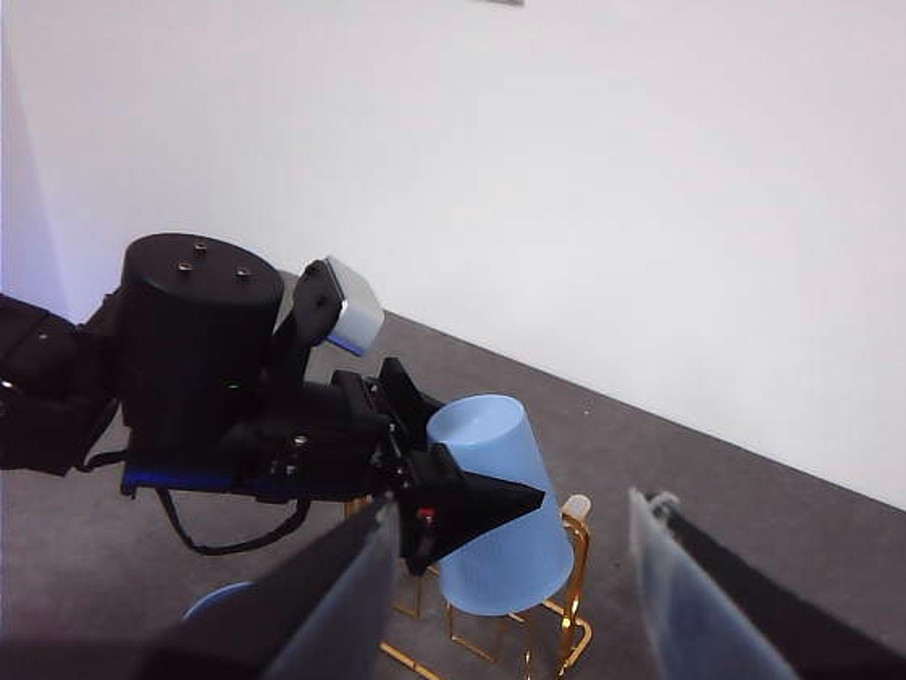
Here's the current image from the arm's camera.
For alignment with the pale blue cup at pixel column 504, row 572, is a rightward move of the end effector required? no
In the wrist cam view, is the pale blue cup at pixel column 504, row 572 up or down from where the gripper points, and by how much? 171 mm down
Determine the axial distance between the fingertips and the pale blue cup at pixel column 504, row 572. 223 mm
